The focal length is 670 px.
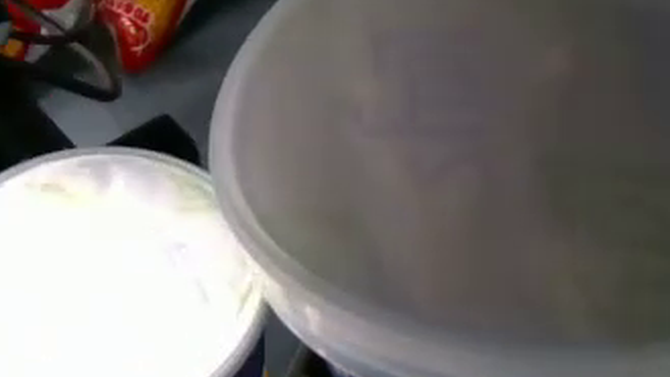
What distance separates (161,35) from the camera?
0.52 metres

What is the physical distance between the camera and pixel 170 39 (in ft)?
1.74

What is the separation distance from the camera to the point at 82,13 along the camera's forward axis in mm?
508

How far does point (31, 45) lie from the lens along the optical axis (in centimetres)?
50.0

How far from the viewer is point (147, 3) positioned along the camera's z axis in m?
0.51
